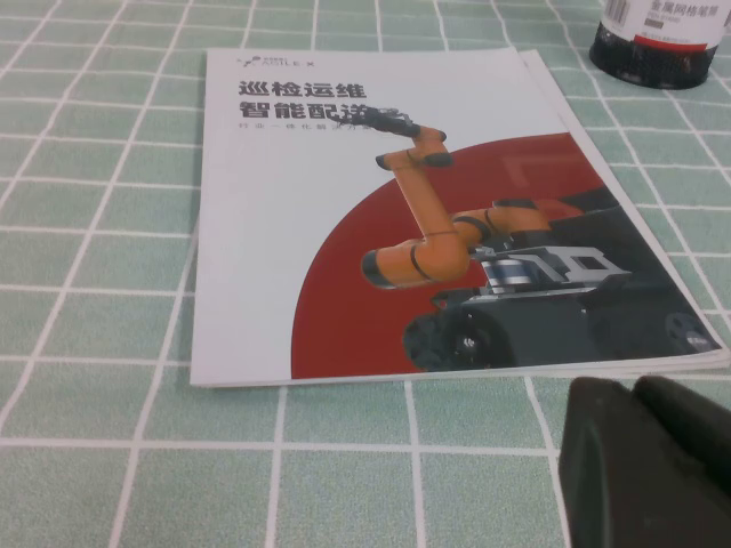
What's the camera depth reading for the spot at pixel x=679, y=352? Reply in plain English.
293 mm, roughly.
What's the range from the camera to the spot at pixel x=479, y=48? Reply in plain English.
Roughly 499 mm from the viewpoint.
What distance separates the spot at pixel x=246, y=48 from the spot at pixel x=584, y=114? Reply in plain English.
Around 231 mm, point to point.
What's the camera depth reading for the spot at pixel x=584, y=114? Reply in plain English.
437 mm from the camera.
I'd like to know the distance between the spot at pixel x=443, y=190 and the spot at pixel x=679, y=352. Reply in plain English.
roughly 140 mm
